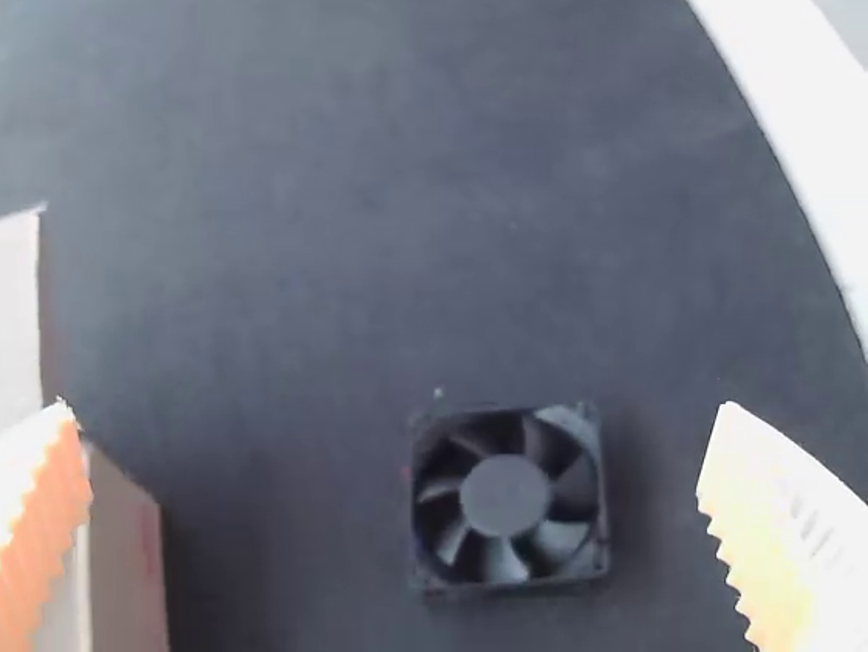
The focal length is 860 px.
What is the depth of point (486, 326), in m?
0.48
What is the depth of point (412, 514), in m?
0.40
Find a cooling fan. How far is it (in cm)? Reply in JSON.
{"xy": [511, 497], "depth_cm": 38.9}
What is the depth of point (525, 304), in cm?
48.5
